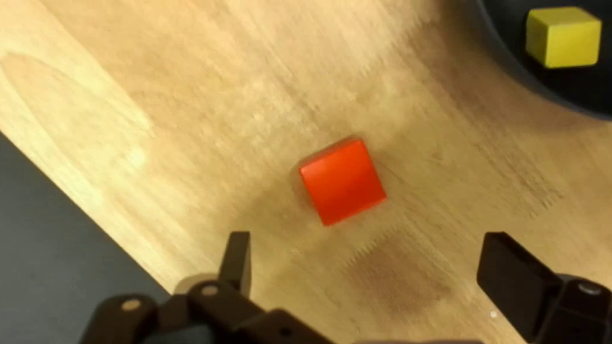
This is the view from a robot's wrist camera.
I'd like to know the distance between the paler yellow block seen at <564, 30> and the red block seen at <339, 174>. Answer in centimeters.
13.0 centimeters
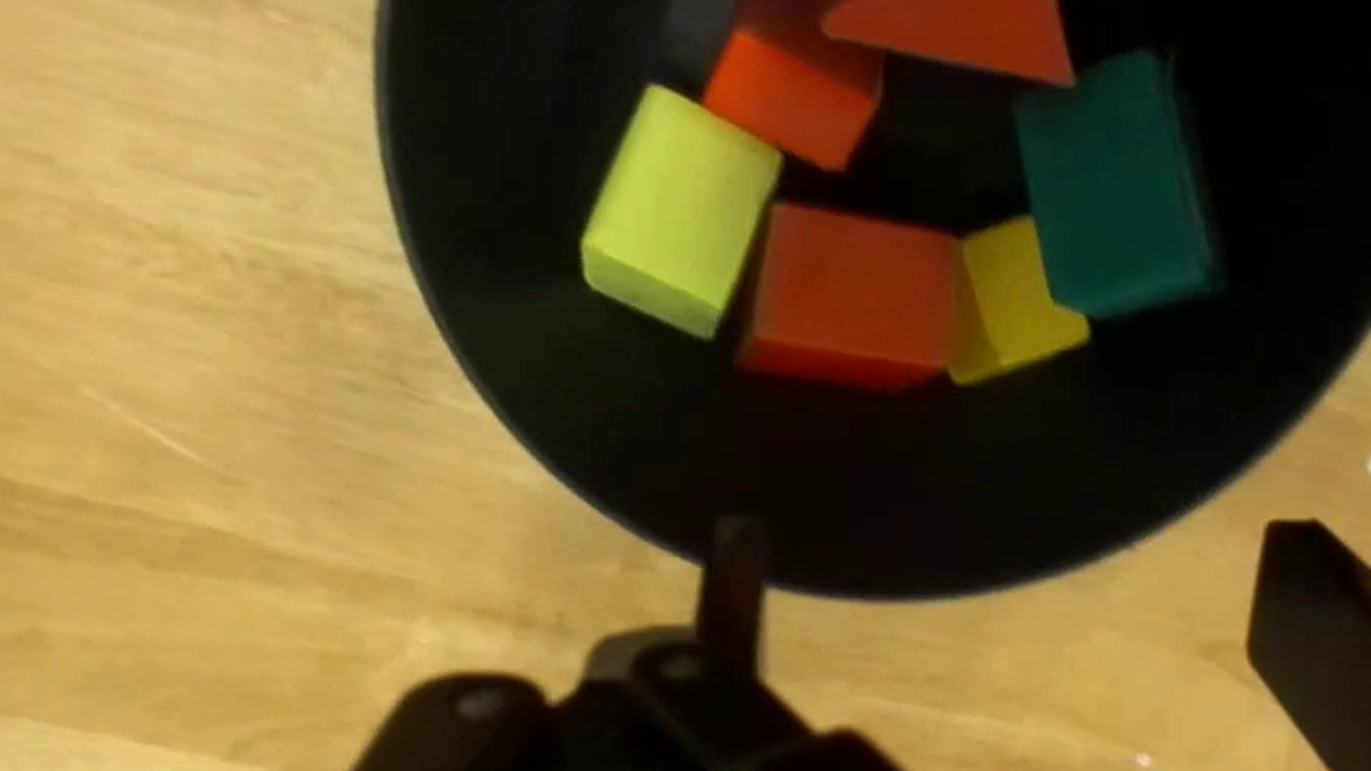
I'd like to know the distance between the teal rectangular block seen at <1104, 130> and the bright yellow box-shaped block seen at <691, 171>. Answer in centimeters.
7.5 centimeters
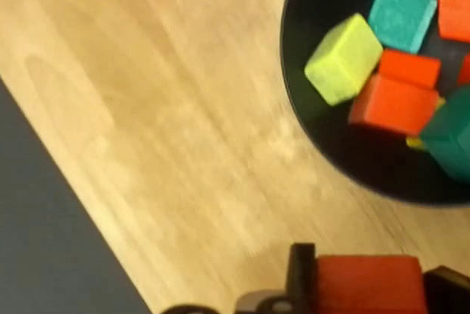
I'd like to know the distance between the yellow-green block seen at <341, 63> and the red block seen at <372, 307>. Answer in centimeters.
19.3 centimeters
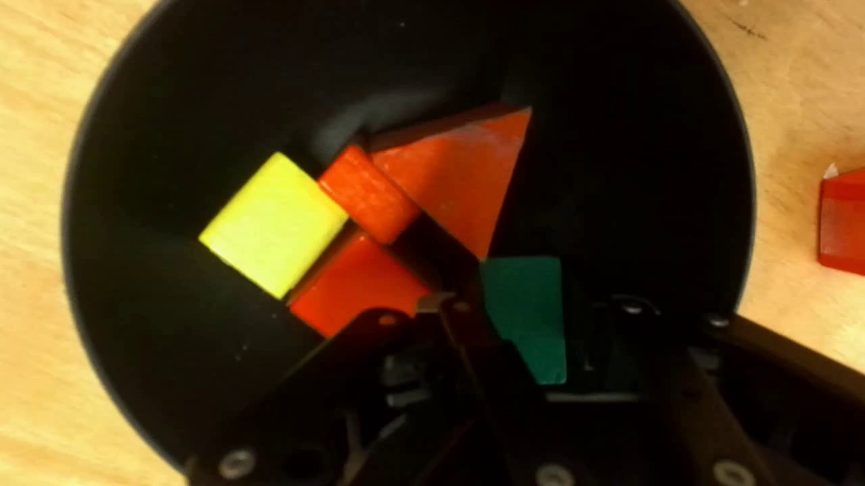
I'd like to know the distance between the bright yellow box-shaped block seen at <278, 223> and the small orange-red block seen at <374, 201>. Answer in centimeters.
2.9 centimeters
